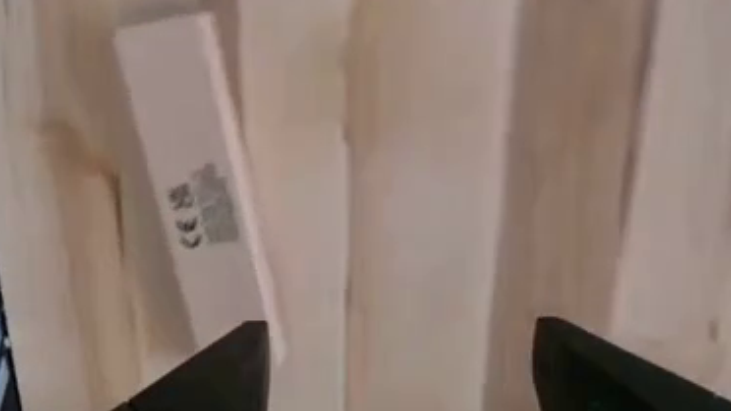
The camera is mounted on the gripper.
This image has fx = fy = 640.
Estimate depth: pixel [504, 54]. Reply in plain English. The distance between the lens and pixel [504, 54] is 20.4 cm.
If you measured straight from pixel [507, 276] to pixel [661, 384] with a ruler, what would you get? Reply in plain English. The real-world distance between pixel [507, 276] and pixel [661, 384] is approximately 14.5 cm.
How far is pixel [507, 276] from me, looking through this camera? Reply in plain English. Pixel [507, 276] sits 22.4 cm from the camera.
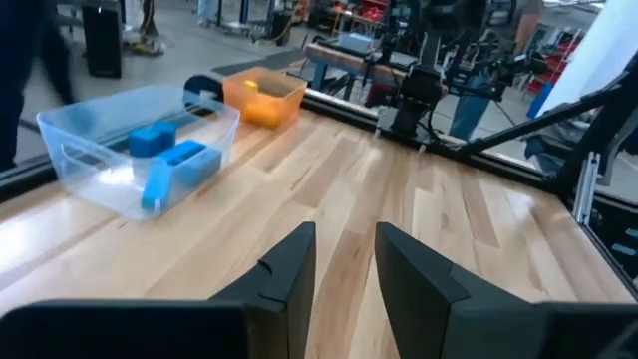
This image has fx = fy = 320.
Estimate depth: pixel [164, 46]. Reply in plain English. The distance between the lens and pixel [164, 46] is 442.0 cm.
If you measured straight from pixel [60, 197] to pixel [277, 257] with a ruler, what would you get? Reply in plain English. The real-world distance between pixel [60, 197] and pixel [277, 257] is approximately 37.5 cm.
How far is pixel [277, 257] from me, looking through this camera? Reply in plain English. Pixel [277, 257] sits 7.8 cm from the camera.
